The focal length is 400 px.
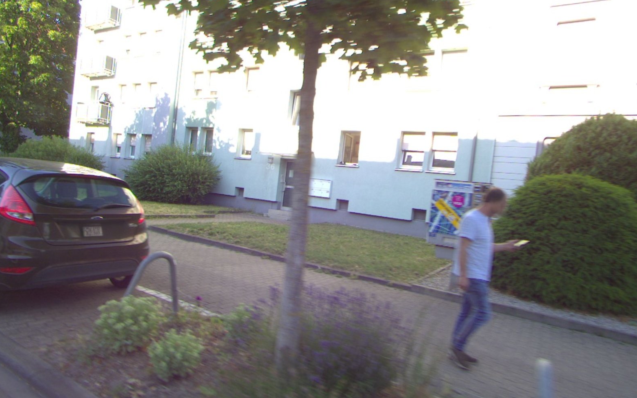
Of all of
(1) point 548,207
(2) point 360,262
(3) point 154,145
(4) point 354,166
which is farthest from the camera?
(3) point 154,145

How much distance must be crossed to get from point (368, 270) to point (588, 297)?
3.39 metres

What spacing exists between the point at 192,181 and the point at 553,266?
14643mm

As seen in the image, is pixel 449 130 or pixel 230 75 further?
pixel 449 130

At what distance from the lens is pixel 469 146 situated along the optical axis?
13223 mm

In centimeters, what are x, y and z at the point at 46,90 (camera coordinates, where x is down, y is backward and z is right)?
(-689, -2671, -1793)

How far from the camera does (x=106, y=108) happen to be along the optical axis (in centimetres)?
2335

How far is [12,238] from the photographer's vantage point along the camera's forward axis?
369cm

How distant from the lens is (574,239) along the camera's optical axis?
6013mm

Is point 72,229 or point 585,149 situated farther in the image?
point 585,149

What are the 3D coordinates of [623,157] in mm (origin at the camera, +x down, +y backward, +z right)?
(-804, -8140, 6216)

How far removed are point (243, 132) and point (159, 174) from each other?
4.22 metres

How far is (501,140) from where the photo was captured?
12.8 meters

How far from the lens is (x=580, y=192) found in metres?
6.26

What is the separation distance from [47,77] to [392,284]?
28.1m

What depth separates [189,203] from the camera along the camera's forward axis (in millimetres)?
18310

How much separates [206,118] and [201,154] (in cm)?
176

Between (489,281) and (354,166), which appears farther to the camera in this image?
(354,166)

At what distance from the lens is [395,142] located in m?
14.6

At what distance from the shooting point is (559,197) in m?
6.38

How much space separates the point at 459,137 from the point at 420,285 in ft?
26.5

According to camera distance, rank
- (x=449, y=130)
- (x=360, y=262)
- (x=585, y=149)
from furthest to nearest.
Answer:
(x=449, y=130) > (x=585, y=149) > (x=360, y=262)

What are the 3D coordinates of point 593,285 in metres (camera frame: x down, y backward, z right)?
(1.22, -5.81, 4.02)
